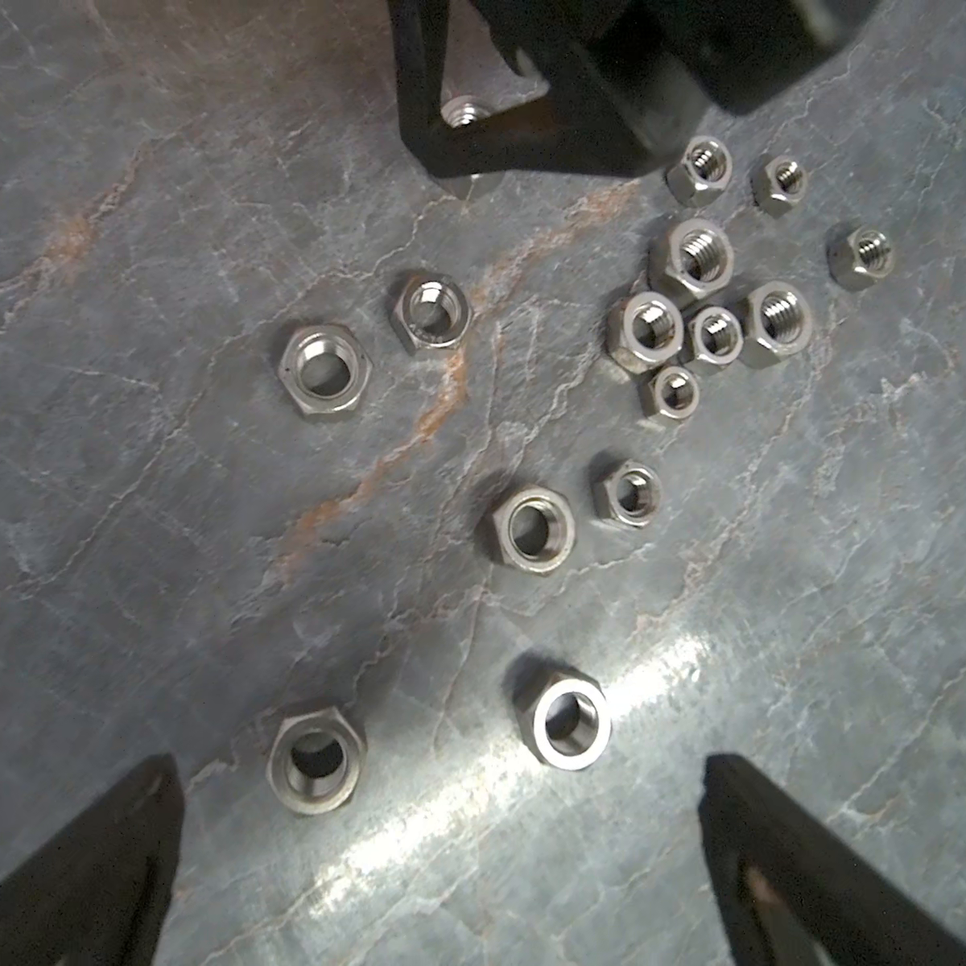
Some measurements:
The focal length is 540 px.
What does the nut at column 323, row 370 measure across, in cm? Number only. 2.5
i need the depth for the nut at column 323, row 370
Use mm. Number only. 162
